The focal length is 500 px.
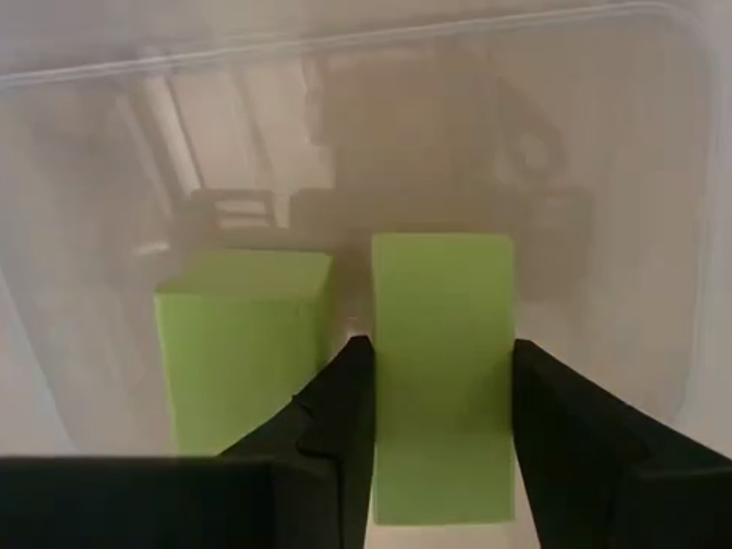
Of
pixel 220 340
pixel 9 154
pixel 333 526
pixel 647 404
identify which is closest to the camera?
pixel 333 526

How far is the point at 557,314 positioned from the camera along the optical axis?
135 millimetres

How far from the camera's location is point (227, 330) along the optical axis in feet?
0.33

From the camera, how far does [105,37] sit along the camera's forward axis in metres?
0.11

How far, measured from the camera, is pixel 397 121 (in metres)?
0.12

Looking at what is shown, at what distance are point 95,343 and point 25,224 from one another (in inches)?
1.36

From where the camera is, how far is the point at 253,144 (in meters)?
0.12

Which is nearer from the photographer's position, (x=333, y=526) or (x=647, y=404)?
(x=333, y=526)

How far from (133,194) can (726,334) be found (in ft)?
0.55

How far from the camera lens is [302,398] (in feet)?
0.25

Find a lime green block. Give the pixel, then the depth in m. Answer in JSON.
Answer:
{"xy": [443, 290], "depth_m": 0.104}

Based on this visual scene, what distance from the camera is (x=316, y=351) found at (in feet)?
0.34

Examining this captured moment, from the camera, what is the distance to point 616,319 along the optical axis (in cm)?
13.6

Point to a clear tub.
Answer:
[679, 185]

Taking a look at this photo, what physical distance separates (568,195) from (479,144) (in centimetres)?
2.7

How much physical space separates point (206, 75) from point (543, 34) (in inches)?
3.14

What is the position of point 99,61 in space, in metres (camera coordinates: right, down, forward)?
(-0.060, -0.048, 0.116)

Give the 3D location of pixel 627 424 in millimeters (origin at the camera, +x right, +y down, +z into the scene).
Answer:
(36, 21, 65)

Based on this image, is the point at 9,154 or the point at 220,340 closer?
the point at 220,340
